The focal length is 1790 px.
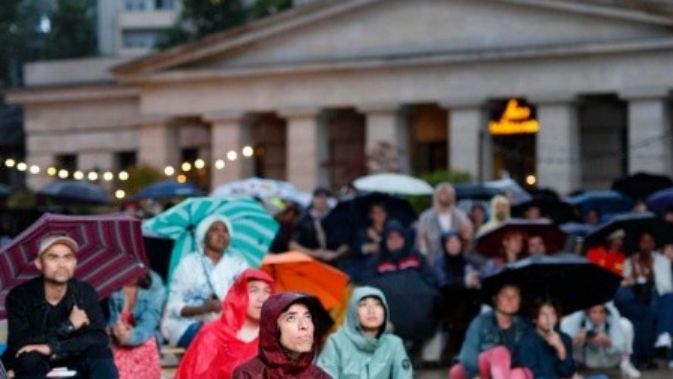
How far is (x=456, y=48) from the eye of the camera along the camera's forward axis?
1869 inches

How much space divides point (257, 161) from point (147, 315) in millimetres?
36677

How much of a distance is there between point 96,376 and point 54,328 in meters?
0.47

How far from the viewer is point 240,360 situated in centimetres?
1340

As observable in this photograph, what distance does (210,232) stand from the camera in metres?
16.9

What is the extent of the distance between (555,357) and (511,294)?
2.33ft

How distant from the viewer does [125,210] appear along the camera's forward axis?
27.0 metres

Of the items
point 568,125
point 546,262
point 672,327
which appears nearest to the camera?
point 546,262

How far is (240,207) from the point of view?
60.6 feet

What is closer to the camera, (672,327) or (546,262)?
(546,262)

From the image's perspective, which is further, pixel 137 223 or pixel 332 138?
pixel 332 138

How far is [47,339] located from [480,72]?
34.5m

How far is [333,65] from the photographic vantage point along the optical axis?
160 ft

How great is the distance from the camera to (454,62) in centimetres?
4703

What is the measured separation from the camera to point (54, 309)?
13200mm

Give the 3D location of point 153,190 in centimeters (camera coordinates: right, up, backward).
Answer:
(-327, -3, -3210)

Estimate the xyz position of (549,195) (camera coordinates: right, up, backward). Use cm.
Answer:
(320, -9, -2695)

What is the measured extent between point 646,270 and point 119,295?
8.07 metres

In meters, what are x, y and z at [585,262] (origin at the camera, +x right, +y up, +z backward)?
(2.40, -0.71, -17.27)

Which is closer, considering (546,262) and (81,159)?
(546,262)

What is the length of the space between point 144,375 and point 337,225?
8.50 metres

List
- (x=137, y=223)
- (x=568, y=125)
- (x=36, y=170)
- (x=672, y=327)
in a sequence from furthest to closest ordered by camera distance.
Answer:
(x=36, y=170), (x=568, y=125), (x=672, y=327), (x=137, y=223)

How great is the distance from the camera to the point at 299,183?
48.9 meters
